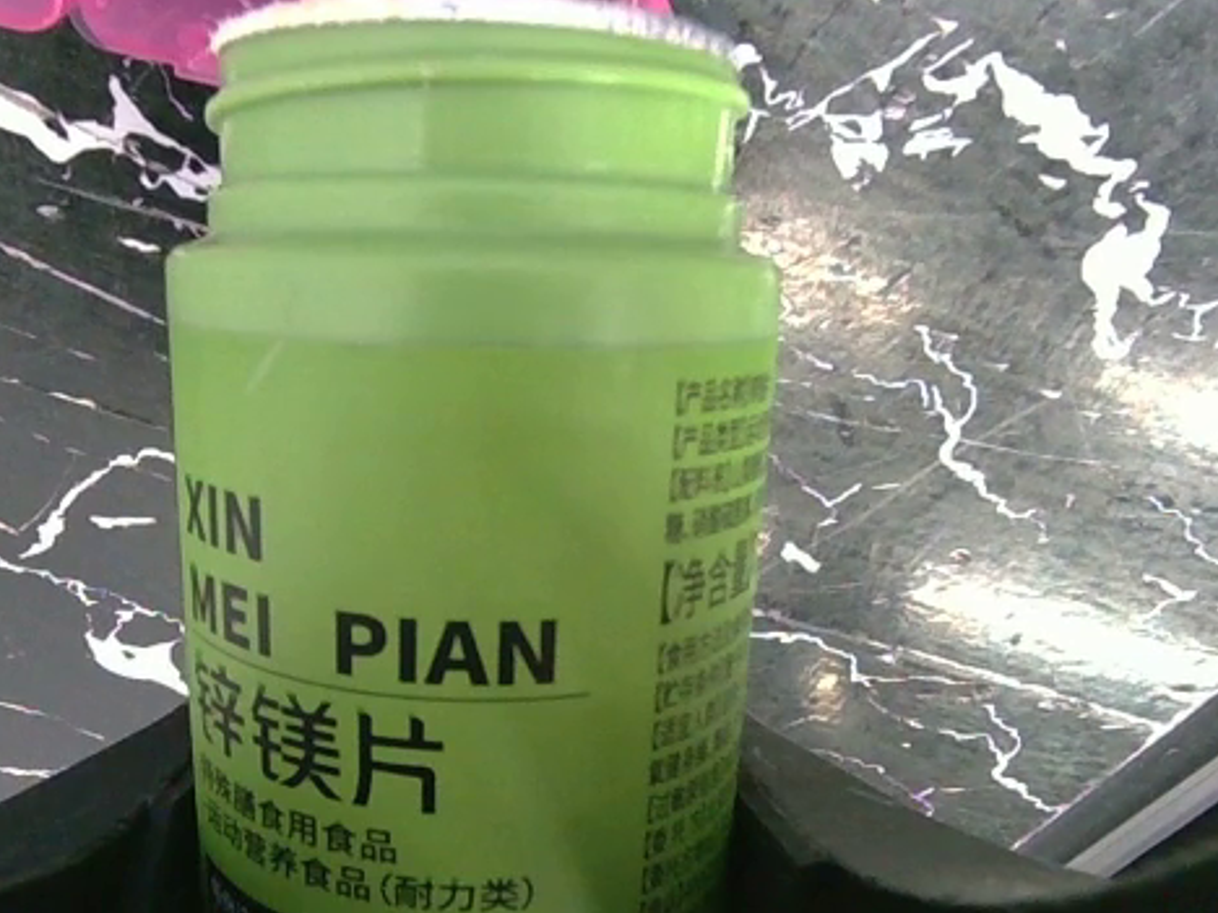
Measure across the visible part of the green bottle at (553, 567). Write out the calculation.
Actual size ≈ 4.4 cm
Edge pixels: (186, 567), (753, 567)
Size in pixels = 753 − 186 = 567 px
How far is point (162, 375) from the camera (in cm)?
15.1
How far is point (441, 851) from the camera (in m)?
0.071
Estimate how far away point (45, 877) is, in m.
0.057
